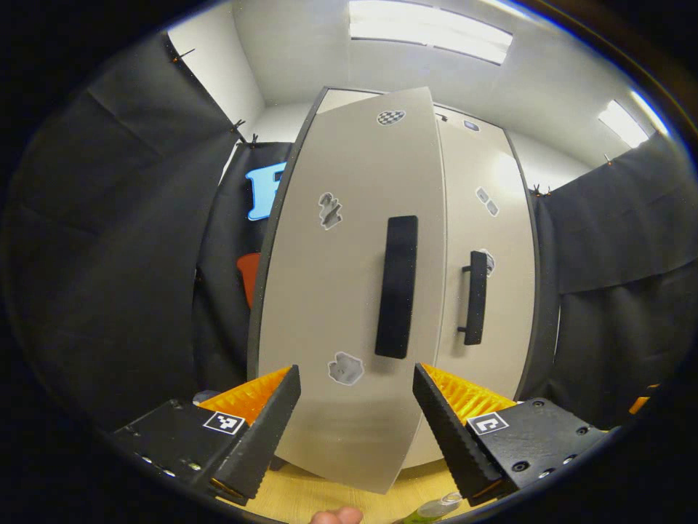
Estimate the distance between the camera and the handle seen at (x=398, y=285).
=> About 24.2 centimeters.
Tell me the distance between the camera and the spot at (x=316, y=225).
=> About 33.9 centimeters.
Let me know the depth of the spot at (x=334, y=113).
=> About 41.0 centimeters.
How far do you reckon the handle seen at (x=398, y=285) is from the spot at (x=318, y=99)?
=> About 55.6 centimeters.
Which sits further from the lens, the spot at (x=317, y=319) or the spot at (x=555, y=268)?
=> The spot at (x=555, y=268).
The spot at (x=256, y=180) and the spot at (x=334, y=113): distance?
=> About 80.9 centimeters.
